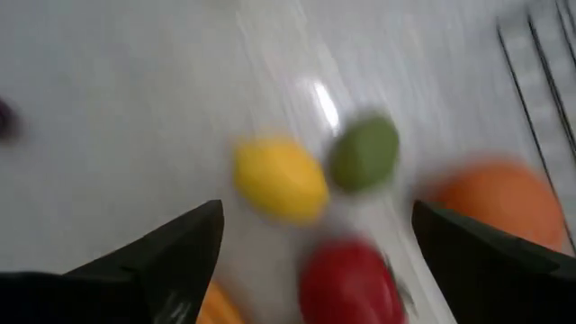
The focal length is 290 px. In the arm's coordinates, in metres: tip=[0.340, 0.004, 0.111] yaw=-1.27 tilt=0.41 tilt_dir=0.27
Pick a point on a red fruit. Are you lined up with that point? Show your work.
Red fruit: at (348, 292)
Going straight down, the gripper lands at: (305, 198)
Error right in the image ≈ 0.024 m
Error up in the image ≈ -0.054 m
Image right, in the arm's axes = (cos(yaw), sin(yaw)) = (cos(-1.27), sin(-1.27)) = (0.296, -0.955)
Image up, in the arm's axes = (-sin(yaw), cos(yaw)) = (0.955, 0.296)
Move = error right × image right + error up × image up = 0.024 × (0.296, -0.955) + (-0.054) × (0.955, 0.296) = (-0.044, -0.039) m
Target = tip + move = (0.340, 0.004) + (-0.044, -0.039) = (0.296, -0.035) m
Length of the move = √((-0.044)² + (-0.039)²) = 0.059 m
Lined up (within 0.02 m)? 0.059 ≥ 0.02, so no
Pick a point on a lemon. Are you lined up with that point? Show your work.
Lemon: at (279, 175)
Going straight down, the gripper lands at: (305, 198)
Error right in the image ≈ -0.017 m
Error up in the image ≈ 0.015 m
Image right, in the arm's axes = (cos(yaw), sin(yaw)) = (cos(-1.27), sin(-1.27)) = (0.296, -0.955)
Image up, in the arm's axes = (-sin(yaw), cos(yaw)) = (0.955, 0.296)
Move = error right × image right + error up × image up = -0.017 × (0.296, -0.955) + 0.015 × (0.955, 0.296) = (0.009, 0.021) m
Target = tip + move = (0.340, 0.004) + (0.009, 0.021) = (0.349, 0.025) m
Length of the move = √(0.009² + 0.021²) = 0.023 m
Lined up (within 0.02 m)? 0.023 ≥ 0.02, so no
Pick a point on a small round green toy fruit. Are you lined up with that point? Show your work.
Small round green toy fruit: at (364, 151)
Going straight down, the gripper lands at: (305, 198)
Error right in the image ≈ 0.039 m
Error up in the image ≈ 0.030 m
Image right, in the arm's axes = (cos(yaw), sin(yaw)) = (cos(-1.27), sin(-1.27)) = (0.296, -0.955)
Image up, in the arm's axes = (-sin(yaw), cos(yaw)) = (0.955, 0.296)
Move = error right × image right + error up × image up = 0.039 × (0.296, -0.955) + 0.030 × (0.955, 0.296) = (0.040, -0.028) m
Target = tip + move = (0.340, 0.004) + (0.040, -0.028) = (0.380, -0.024) m
Length of the move = √(0.040² + (-0.028)²) = 0.049 m
Lined up (within 0.02 m)? 0.049 ≥ 0.02, so no
